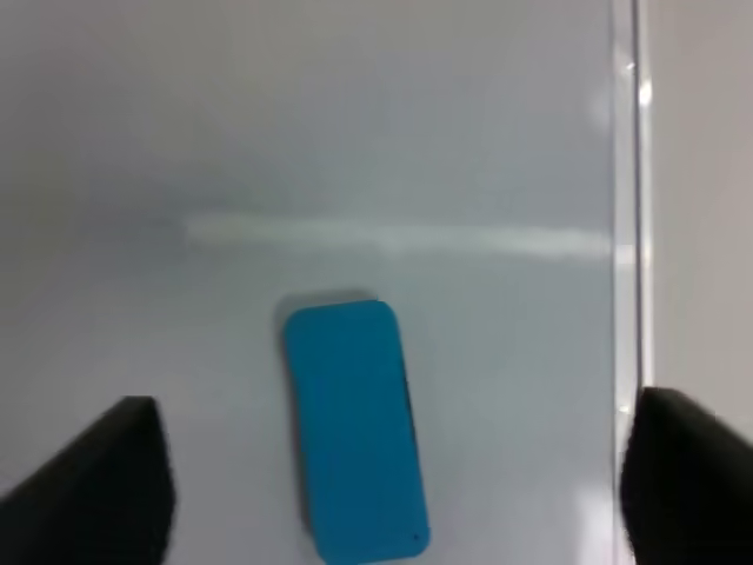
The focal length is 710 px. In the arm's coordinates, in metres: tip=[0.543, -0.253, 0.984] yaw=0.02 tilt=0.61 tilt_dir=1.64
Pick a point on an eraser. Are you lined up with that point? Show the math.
Eraser: pixel (353, 430)
Spot straight below the gripper: (385, 445)
Gap right in the image ~ -0.014 m
Gap up in the image ~ 0.006 m
Image right, in the arm's axes = (cos(yaw), sin(yaw)) = (cos(0.02), sin(0.02)) = (1.000, 0.020)
Image up, in the arm's axes = (-sin(yaw), cos(yaw)) = (-0.020, 1.000)
Move = gap right * image right + gap up * image up = -0.014 * (1.000, 0.020) + 0.006 * (-0.020, 1.000) = (-0.014, 0.006) m
Target = tip + move = (0.543, -0.253) + (-0.014, 0.006) = (0.529, -0.247) m
Distance to move = sqrt((-0.014)**2 + 0.006**2) = 0.015 m
Lined up (within 0.02 m)? 0.015 < 0.02, so yes
